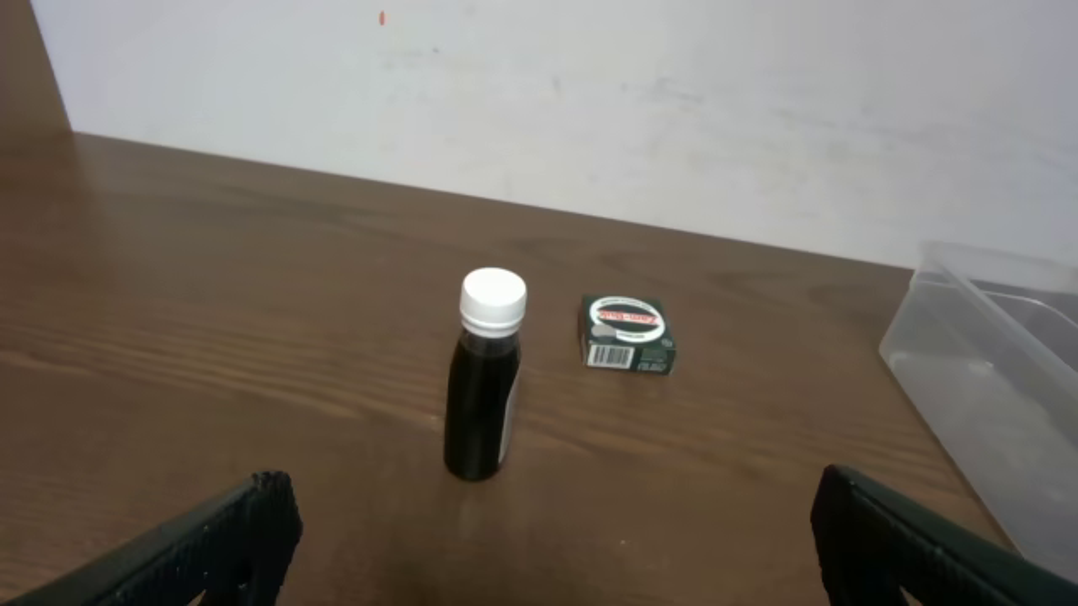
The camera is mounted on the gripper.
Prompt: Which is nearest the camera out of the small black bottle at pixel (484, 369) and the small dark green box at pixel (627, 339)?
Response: the small black bottle

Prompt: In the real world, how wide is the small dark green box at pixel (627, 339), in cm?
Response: around 7 centimeters

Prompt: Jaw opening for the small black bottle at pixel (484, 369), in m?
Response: around 0.03 meters

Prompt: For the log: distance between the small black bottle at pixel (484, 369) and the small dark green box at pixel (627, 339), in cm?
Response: around 15 centimeters

